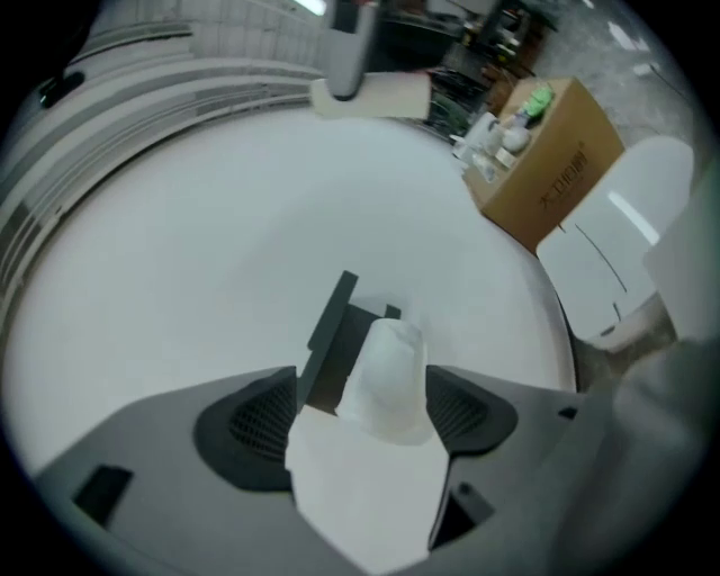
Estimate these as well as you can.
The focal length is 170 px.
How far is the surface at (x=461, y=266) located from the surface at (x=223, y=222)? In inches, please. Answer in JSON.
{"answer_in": 23.1}
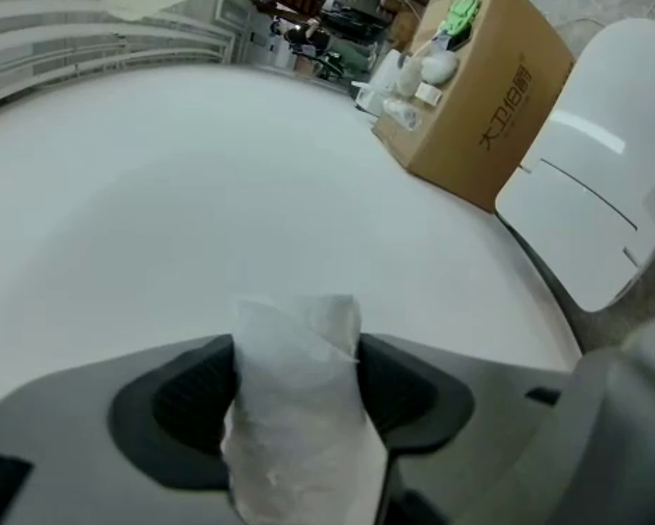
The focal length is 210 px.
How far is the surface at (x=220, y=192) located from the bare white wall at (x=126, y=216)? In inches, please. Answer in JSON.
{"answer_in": 5.5}
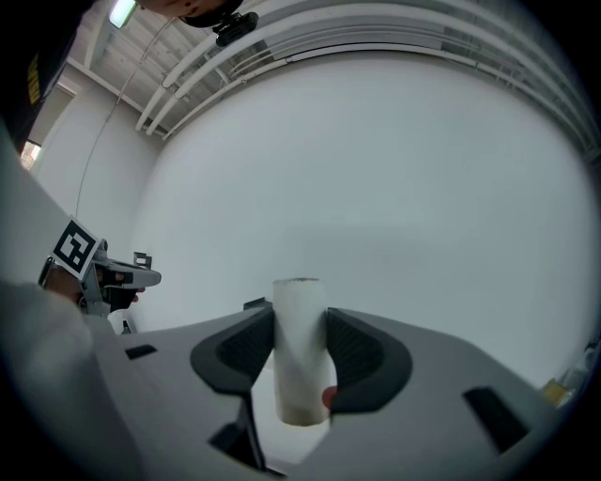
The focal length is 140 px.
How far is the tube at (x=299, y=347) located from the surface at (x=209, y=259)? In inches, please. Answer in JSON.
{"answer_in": 19.2}
